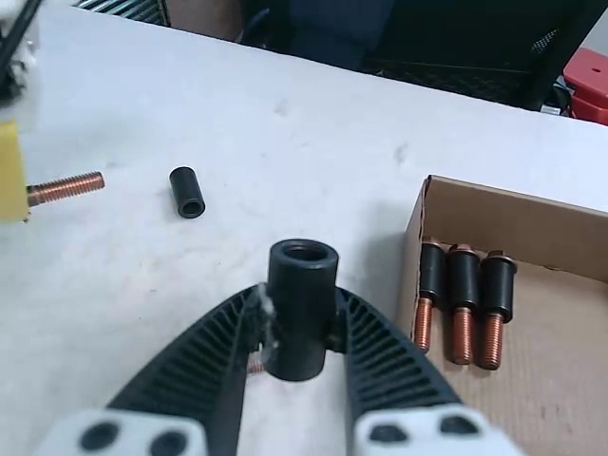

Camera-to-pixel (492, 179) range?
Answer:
34.1 cm.
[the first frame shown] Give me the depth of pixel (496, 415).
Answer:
21.2 cm.
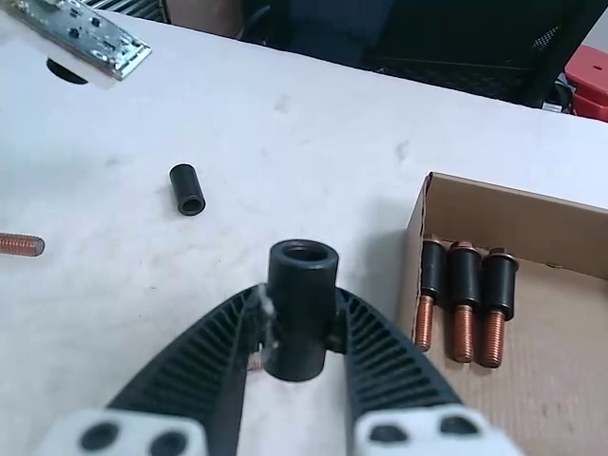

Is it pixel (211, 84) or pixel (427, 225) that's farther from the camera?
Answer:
Pixel (211, 84).
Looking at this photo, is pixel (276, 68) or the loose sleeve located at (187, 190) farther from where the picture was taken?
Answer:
Pixel (276, 68).
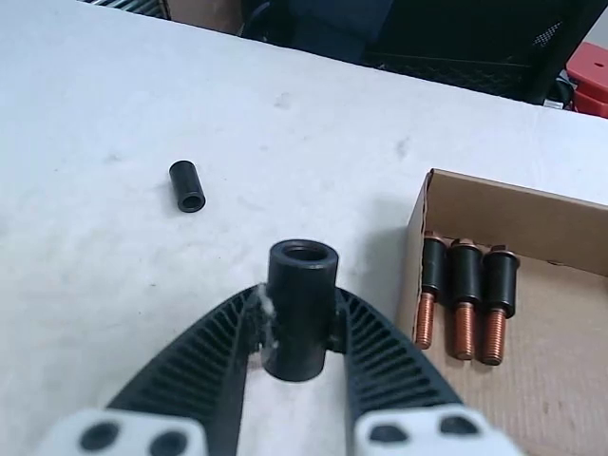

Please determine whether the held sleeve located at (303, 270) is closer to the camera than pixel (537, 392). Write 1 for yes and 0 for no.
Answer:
1
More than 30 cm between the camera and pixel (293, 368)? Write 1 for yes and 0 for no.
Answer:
0
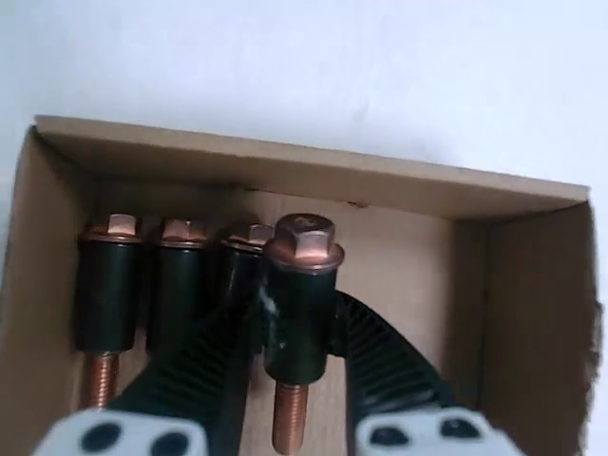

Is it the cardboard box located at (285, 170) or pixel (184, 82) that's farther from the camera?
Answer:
Pixel (184, 82).
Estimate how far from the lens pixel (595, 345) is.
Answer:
12.3 cm.
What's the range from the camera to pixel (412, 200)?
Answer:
14.4 cm.
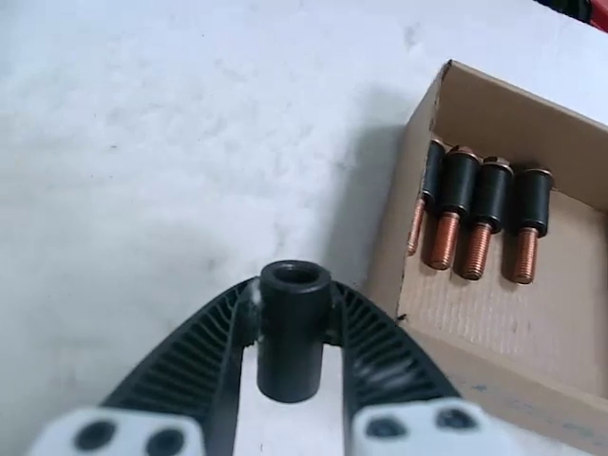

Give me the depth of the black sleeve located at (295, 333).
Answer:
12.2 cm.
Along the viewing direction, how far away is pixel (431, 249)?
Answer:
22.7 cm.
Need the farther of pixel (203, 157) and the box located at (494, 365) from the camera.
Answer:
Pixel (203, 157).
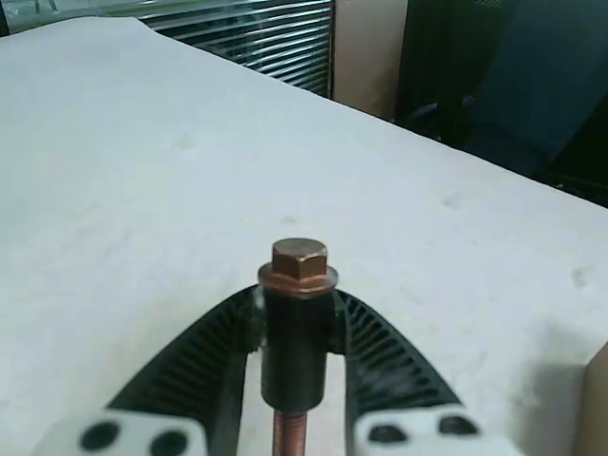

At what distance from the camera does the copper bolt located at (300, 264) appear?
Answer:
11.5 cm.
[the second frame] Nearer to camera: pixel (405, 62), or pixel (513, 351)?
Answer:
Pixel (513, 351).
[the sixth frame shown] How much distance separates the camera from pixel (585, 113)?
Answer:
56.2 cm.
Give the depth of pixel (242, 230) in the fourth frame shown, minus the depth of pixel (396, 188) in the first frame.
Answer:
-18.5 cm.
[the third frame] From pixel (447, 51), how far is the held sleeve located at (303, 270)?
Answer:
56.3 cm.
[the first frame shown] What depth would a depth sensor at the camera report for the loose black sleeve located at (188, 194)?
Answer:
27.1 cm.
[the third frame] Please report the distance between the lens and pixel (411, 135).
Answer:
36.1 cm.
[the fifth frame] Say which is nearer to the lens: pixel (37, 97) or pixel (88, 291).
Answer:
Pixel (88, 291).
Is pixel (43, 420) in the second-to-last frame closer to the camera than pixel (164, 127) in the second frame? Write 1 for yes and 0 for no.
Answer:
1
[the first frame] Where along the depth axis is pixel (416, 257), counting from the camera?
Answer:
22.1 cm.
